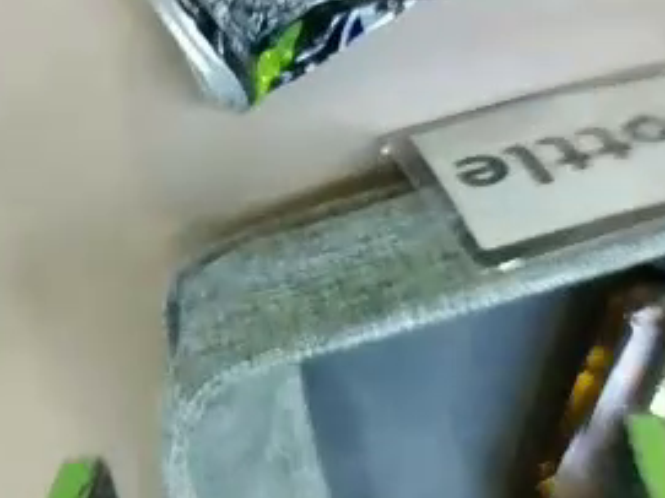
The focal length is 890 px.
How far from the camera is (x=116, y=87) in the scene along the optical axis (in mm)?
277

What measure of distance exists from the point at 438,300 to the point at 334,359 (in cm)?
9.5

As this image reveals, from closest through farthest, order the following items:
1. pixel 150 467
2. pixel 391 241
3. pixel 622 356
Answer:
1. pixel 391 241
2. pixel 622 356
3. pixel 150 467

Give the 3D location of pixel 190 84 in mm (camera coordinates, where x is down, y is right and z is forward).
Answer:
(-53, -45, 281)

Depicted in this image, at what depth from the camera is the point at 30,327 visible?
0.297 meters

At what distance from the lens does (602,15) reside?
304 millimetres

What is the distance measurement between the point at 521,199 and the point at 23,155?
158 millimetres

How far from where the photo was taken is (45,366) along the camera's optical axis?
0.303m

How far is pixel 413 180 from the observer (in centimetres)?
27.8

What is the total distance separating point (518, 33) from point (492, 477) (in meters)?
0.173

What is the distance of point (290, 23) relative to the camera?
25.2cm

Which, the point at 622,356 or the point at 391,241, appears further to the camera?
the point at 622,356

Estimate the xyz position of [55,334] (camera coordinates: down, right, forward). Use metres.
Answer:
(0.031, -0.096, 0.300)

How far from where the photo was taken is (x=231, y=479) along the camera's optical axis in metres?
0.306

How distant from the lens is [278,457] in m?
0.319

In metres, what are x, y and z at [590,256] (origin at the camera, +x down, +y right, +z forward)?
(0.002, 0.069, 0.231)

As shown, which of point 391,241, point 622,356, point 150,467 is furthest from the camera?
point 150,467

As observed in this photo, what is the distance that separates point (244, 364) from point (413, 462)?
14.0cm

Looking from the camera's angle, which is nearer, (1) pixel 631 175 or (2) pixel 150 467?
(1) pixel 631 175

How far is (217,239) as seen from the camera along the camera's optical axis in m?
0.300

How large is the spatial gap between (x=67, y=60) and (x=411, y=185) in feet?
0.388

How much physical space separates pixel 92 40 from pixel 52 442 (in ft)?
0.488
